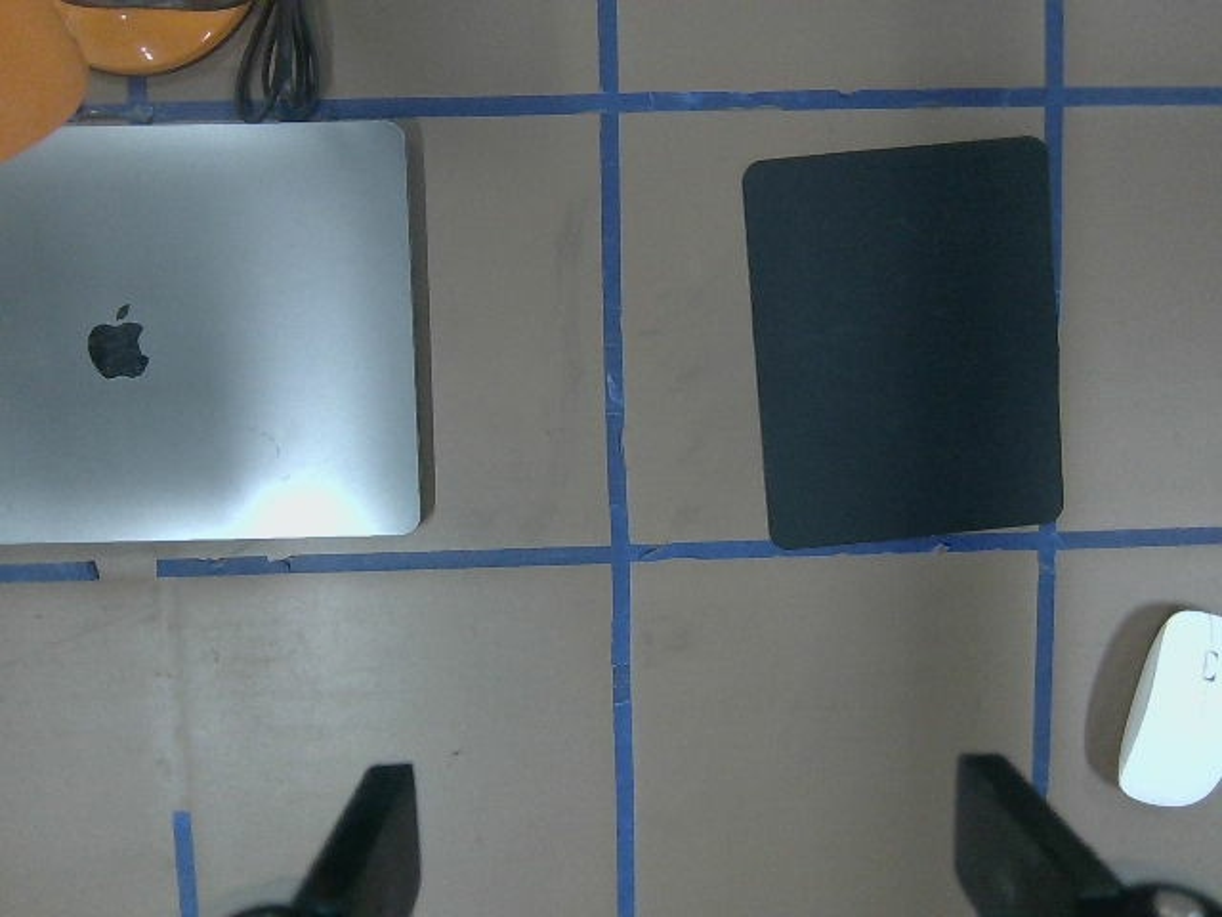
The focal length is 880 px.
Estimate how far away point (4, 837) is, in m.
0.485
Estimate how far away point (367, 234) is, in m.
0.459
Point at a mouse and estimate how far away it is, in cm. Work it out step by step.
Location: (1173, 730)
Endpoints: (1170, 618), (1170, 805)
Apparent size = 805 - 618 = 187 px
Actual size ≈ 10.9 cm
Distance = focal length · actual size / apparent size = 880 · 10.9 / 187 = 51.3 cm
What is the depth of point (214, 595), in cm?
47.8
